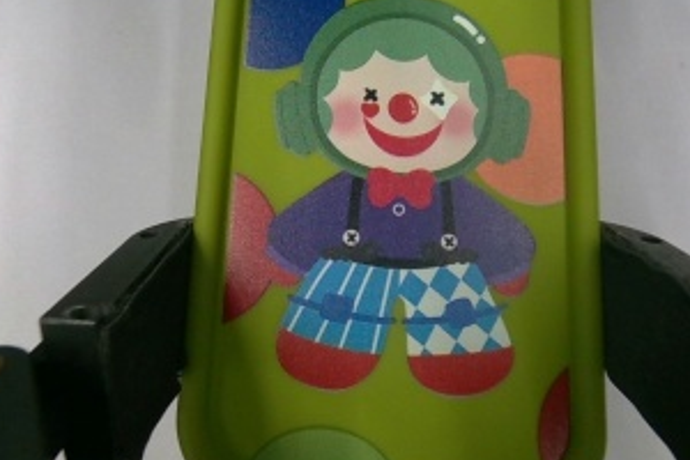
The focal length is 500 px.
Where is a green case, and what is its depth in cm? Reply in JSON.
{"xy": [396, 309], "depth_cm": 7.9}
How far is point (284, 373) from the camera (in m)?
0.08
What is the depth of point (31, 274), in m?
0.16
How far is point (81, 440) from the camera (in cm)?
6.2
